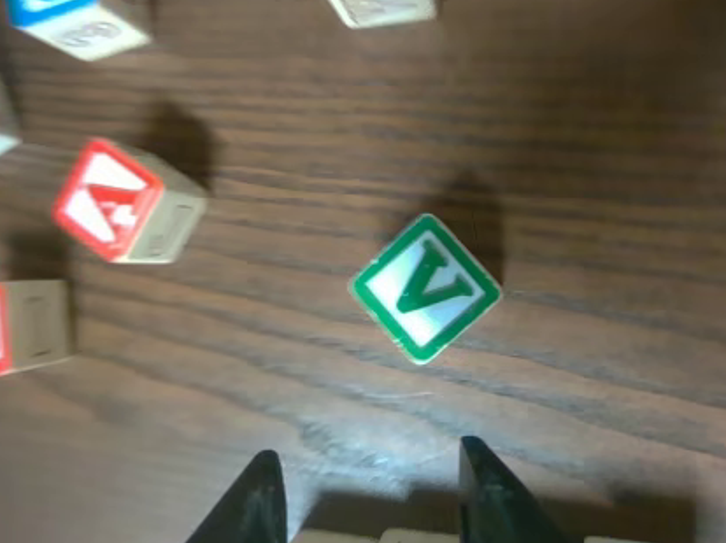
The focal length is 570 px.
In image coordinates where x increases rightward, what sign, negative or positive, does the horizontal displacement from the cropped cube seen at (2, 321) to the green picture cube seen at (423, 288) have? Answer in JSON.
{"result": "positive"}

If the cropped cube seen at (2, 321)'s image x-coordinate (increasing rightward) were mistakenly reported using the green picture cube seen at (423, 288)'s, would the value be too large or too small? Answer in JSON.
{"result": "too large"}

